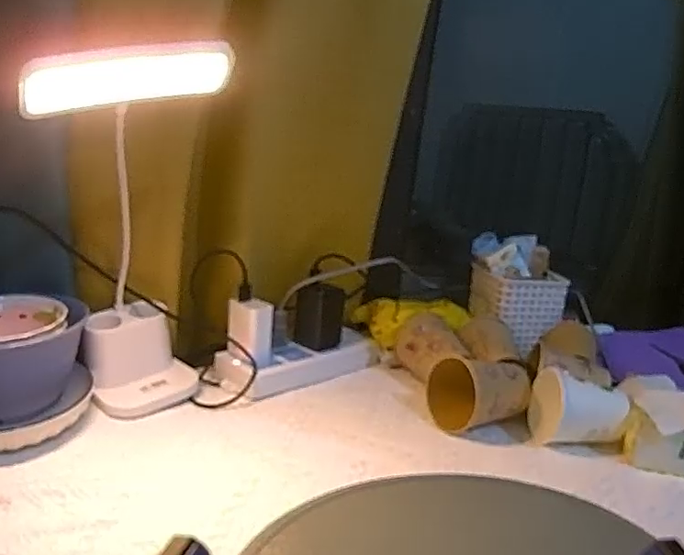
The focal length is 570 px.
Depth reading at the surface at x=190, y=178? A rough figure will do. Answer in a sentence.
The camera is 53 centimetres from the surface at x=190, y=178.

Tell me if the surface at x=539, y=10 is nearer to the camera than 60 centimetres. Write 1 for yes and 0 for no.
0

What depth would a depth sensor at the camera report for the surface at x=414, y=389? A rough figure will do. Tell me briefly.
59 centimetres.

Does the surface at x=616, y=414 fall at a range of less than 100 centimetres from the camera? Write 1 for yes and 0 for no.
1

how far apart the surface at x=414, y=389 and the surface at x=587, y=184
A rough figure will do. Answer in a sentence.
The distance is about 64 centimetres.

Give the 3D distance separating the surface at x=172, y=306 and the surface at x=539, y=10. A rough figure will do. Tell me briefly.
71 centimetres or so.

